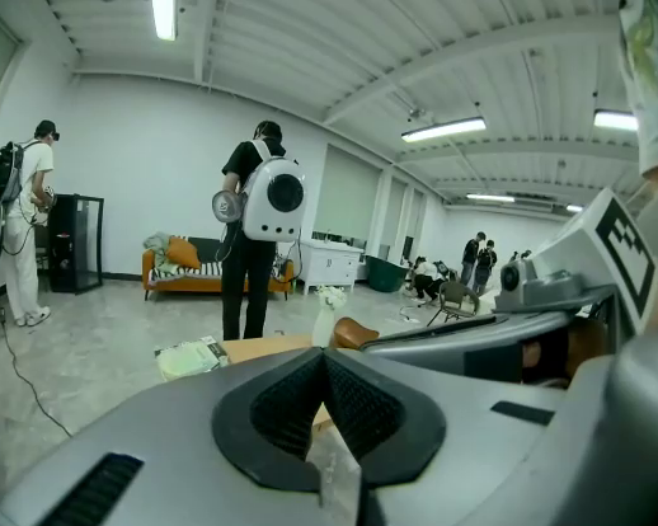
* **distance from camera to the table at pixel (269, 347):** 81 cm
